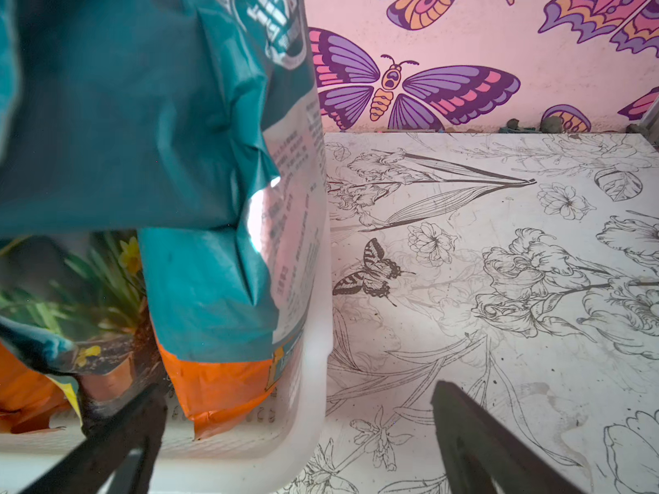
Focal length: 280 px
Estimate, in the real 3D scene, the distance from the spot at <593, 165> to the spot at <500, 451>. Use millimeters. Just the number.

494

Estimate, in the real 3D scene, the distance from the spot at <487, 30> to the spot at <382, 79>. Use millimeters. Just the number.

154

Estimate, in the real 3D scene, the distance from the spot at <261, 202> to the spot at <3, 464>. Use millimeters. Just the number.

190

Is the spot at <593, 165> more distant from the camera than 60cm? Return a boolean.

false

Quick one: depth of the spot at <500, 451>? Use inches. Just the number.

2.8

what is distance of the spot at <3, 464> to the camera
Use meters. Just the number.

0.125

